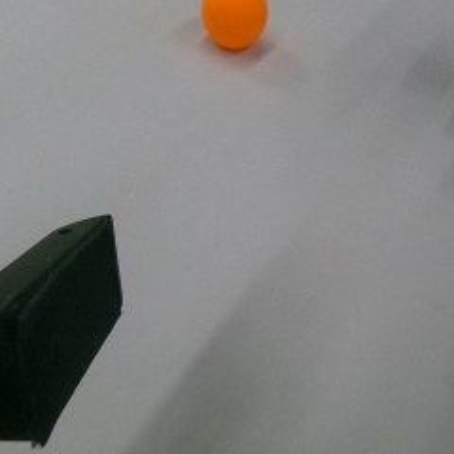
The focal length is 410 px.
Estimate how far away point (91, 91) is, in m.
0.22
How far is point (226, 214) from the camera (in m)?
0.19
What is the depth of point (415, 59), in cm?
27.9
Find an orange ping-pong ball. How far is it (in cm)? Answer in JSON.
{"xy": [233, 25], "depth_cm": 23.7}
